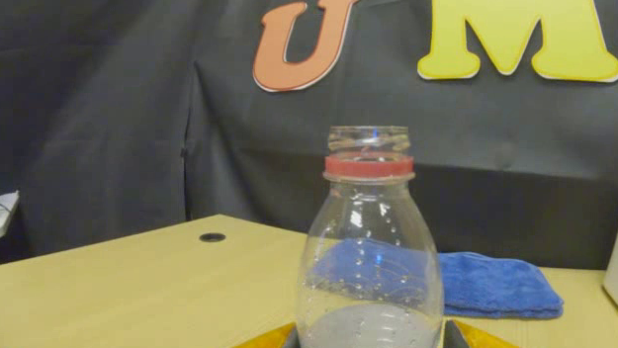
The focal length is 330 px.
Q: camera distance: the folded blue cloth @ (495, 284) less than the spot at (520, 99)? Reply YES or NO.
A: YES
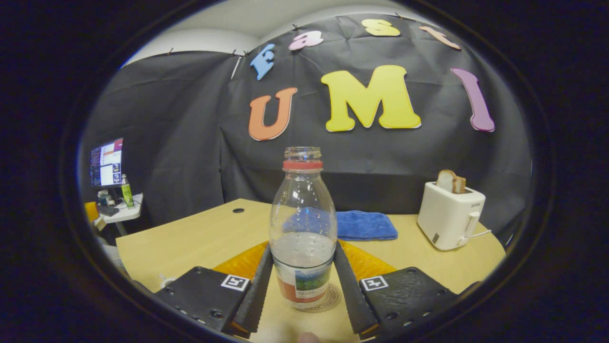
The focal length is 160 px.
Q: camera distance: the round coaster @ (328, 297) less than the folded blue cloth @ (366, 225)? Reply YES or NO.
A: YES
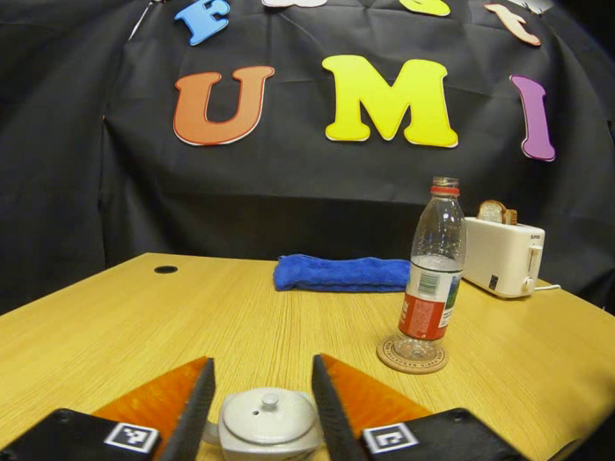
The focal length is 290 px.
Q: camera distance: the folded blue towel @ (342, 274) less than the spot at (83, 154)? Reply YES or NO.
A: YES
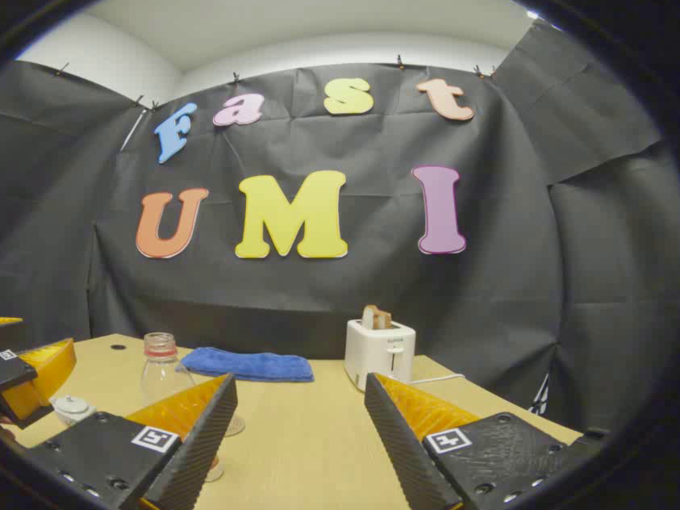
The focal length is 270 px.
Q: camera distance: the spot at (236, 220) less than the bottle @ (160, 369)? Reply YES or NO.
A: NO
